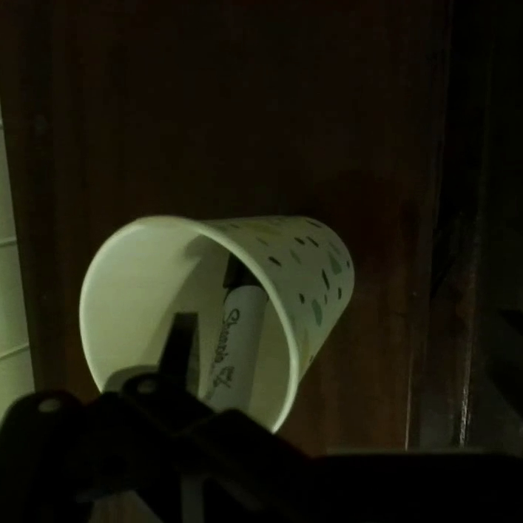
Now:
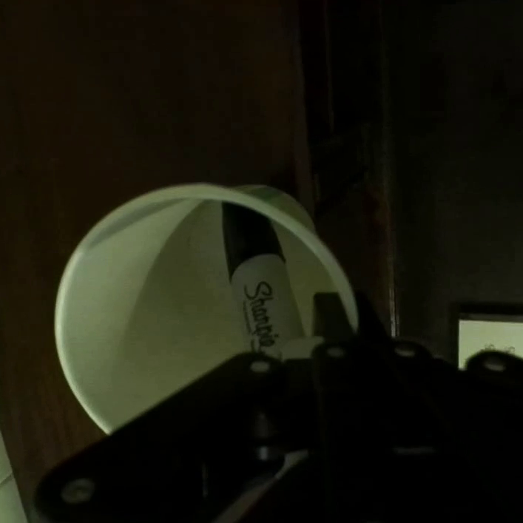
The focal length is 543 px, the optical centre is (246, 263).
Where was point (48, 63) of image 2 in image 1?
[160, 136]
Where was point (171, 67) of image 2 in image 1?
[291, 158]
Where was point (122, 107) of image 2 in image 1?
[231, 189]
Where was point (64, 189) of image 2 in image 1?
hidden
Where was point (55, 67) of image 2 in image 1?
[167, 140]
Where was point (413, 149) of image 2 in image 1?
[507, 245]
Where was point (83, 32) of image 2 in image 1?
[202, 110]
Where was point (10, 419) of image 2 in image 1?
hidden
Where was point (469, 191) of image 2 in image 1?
out of view
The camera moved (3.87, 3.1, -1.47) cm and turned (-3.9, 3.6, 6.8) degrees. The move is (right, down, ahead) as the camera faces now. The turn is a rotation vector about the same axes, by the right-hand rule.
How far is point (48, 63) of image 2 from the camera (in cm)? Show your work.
Same point in image 1: (160, 136)
Lens distortion: small
Corrected for the turn = (160, 136) rotated by (3.9, -3.6, -6.8) degrees = (106, 108)
Shift in x = 106 - 48 = 58 px
Pixels from centre = 106 - 246 = -140 px
Depth = (focal length · move right - pixels from centre · move ahead) / shift = (543 · 3.87 - (-140) · (-1.47)) / 58 = (2101.41 - 205.8) / 58 = 1895.61 / 58 = 32.7 cm
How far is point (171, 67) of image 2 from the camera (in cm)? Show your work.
Same point in image 1: (291, 158)
Lens distortion: small
Corrected for the turn = (291, 158) rotated by (3.9, -3.6, -6.8) degrees = (242, 117)
Shift in x = 242 - 171 = 71 px
Pixels from centre = 242 - 246 = -4 px
Depth = (focal length · move right - pixels from centre · move ahead) / shift = (543 · 3.87 - (-4) · (-1.47)) / 71 = (2101.41 - 5.88) / 71 = 2095.53 / 71 = 29.5 cm
